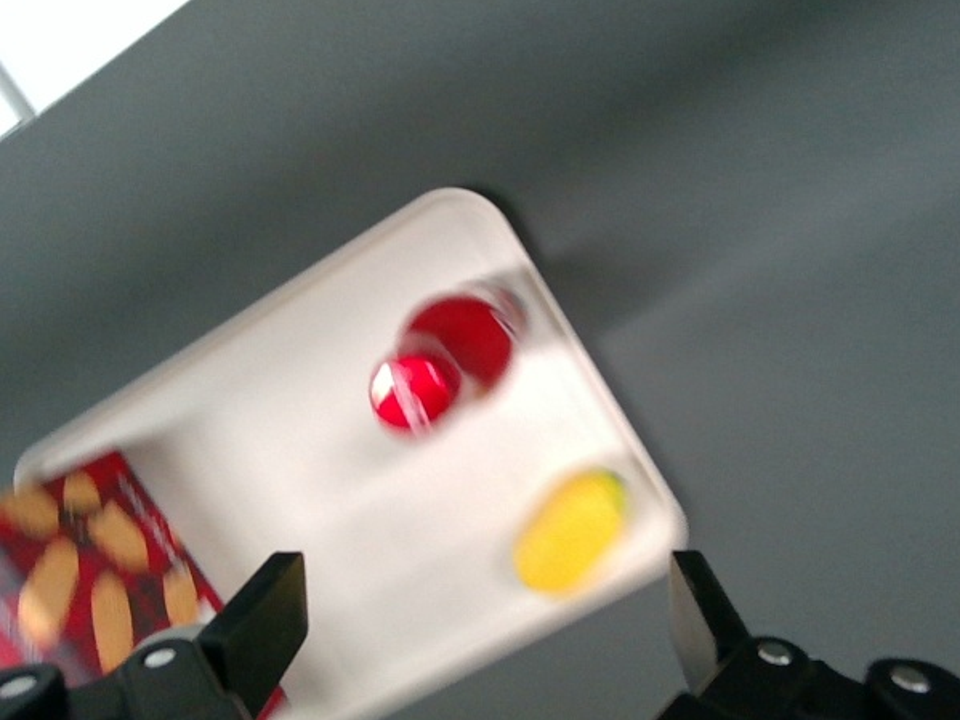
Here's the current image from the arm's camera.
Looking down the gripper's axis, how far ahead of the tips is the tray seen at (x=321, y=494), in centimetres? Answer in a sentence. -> To be level with the tray seen at (x=321, y=494), the gripper must still advance 24 cm.
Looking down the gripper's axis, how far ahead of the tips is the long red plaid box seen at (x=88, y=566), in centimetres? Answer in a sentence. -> To be level with the long red plaid box seen at (x=88, y=566), the gripper must still advance 17 cm.
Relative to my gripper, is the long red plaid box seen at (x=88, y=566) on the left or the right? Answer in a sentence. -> Relative to my fingers, the long red plaid box seen at (x=88, y=566) is on my left.
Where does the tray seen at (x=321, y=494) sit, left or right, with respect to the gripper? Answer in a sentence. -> Aligning the TCP with the tray seen at (x=321, y=494) requires a shift to the left.
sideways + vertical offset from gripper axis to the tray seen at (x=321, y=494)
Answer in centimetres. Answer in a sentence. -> The sideways and vertical offset from the gripper's axis to the tray seen at (x=321, y=494) is 12 cm left and 7 cm down.
